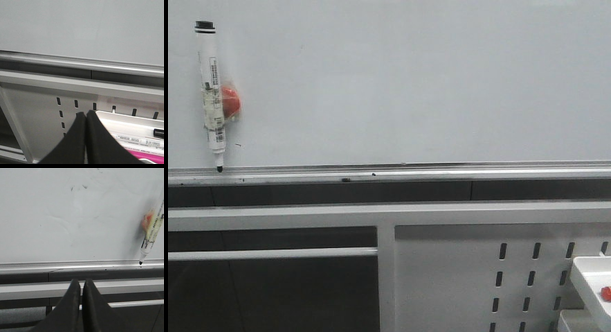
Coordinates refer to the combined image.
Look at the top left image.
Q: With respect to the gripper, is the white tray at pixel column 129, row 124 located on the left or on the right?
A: Right, judging by the image.
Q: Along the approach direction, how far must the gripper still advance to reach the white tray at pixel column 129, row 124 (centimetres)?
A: Something like 18.8cm.
